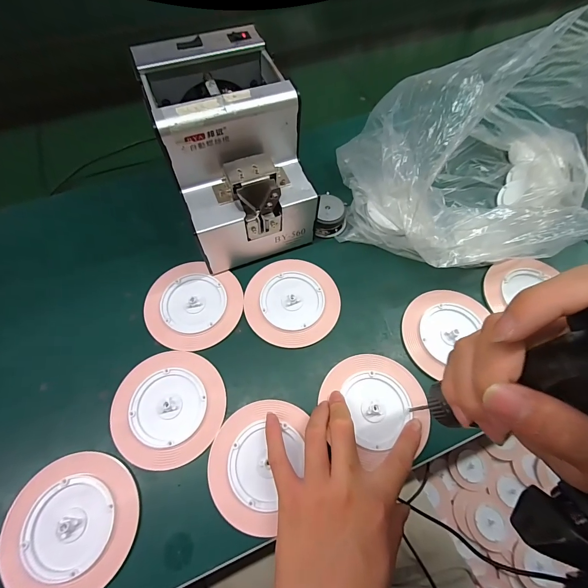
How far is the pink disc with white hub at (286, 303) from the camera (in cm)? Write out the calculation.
Endpoints: (243, 303), (341, 303)
Physical size ≈ 10.5 cm
Apparent size = 341 − 243 = 98 px
Focal length ≈ 320 px
Distance = focal length × physical size ÷ apparent size = 320 × 10.5 ÷ 98 = 34.3 cm
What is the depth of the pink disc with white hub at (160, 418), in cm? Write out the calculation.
Endpoints: (168, 351), (167, 470)
Physical size ≈ 11.0 cm
Apparent size = √((168 − 167)² + (470 − 351)²) = 119 px
Distance = focal length × physical size ÷ apparent size = 320 × 11.0 ÷ 119 = 29.6 cm
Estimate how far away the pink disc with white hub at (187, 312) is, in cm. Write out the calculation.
Endpoints: (143, 308), (243, 307)
Physical size ≈ 10.7 cm
Apparent size = √((243 − 143)² + (308 − 307)²) = 100 px
Distance = focal length × physical size ÷ apparent size = 320 × 10.7 ÷ 100 = 34.2 cm
